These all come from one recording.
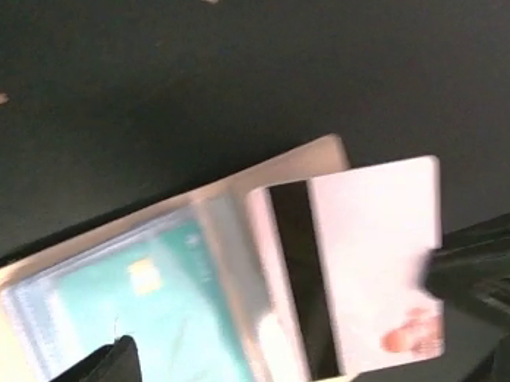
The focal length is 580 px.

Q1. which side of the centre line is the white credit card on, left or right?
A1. Right.

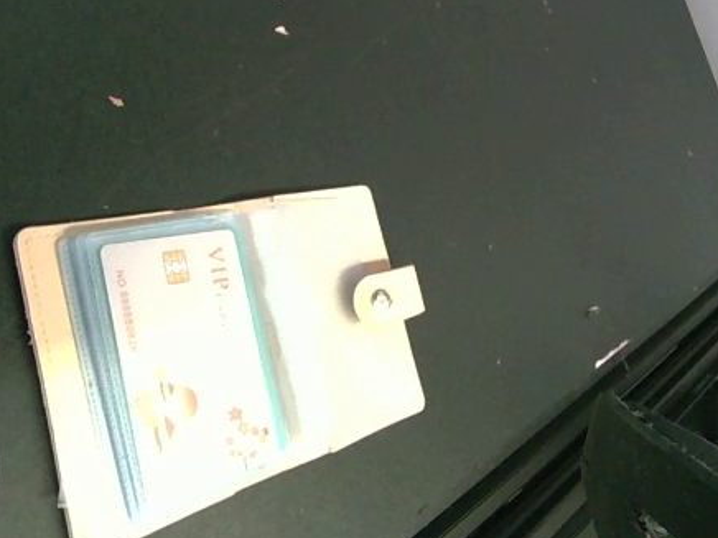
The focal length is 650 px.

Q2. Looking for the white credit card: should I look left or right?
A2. Left.

